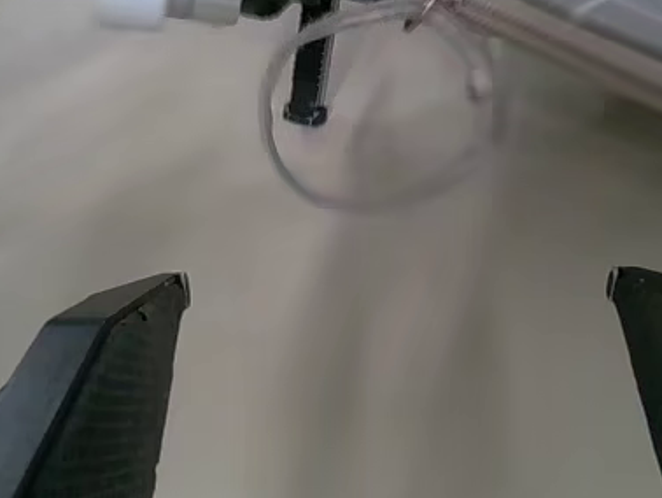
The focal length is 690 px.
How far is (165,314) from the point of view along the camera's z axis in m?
0.10

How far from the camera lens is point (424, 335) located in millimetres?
204

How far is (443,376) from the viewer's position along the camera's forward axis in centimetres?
19.2

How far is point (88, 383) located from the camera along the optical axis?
0.07 meters

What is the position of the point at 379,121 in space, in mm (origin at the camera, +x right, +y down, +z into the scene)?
(19, -48, 262)

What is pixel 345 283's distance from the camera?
0.755 ft

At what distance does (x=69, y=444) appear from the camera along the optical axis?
6.4 cm

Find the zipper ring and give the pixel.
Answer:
[377,111]

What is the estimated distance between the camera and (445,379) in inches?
7.52

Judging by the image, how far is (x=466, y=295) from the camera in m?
0.21

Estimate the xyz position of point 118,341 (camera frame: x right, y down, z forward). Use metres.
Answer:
(-0.023, 0.010, 0.075)
